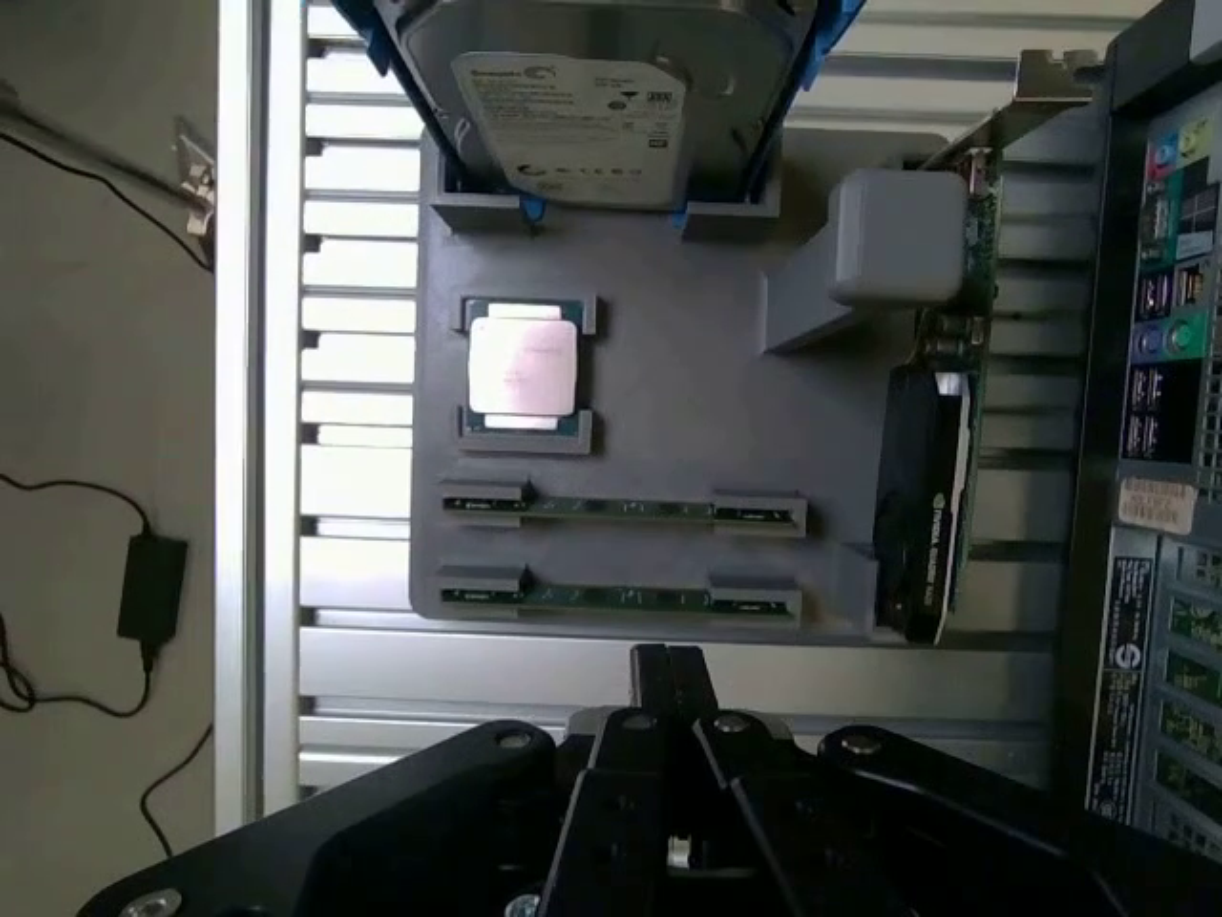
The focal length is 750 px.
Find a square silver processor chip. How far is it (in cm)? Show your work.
Position in the image: (520, 358)
Endpoints: (468, 366), (575, 366)
Apparent size = 575 - 468 = 107 px
Actual size: about 4.2 cm
Depth = focal length * actual size / apparent size = 750 * 4.2 / 107 = 29.4 cm
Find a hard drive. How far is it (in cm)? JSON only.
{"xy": [596, 104], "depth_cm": 20.8}
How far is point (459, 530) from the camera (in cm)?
31.6
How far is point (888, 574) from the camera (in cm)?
27.0
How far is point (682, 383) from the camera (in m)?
0.309
